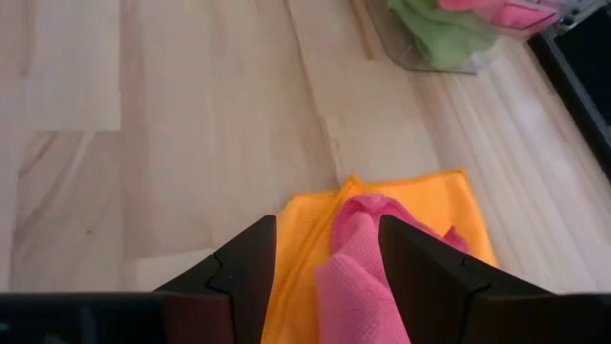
To bring the tool in line with the pink towel at <359, 318>, nudge it right.
To bring the tool in line with the orange towel at <435, 196>, nudge it right.
Pointing the TCP at the pink towel at <359, 318> means moving it in the image down.
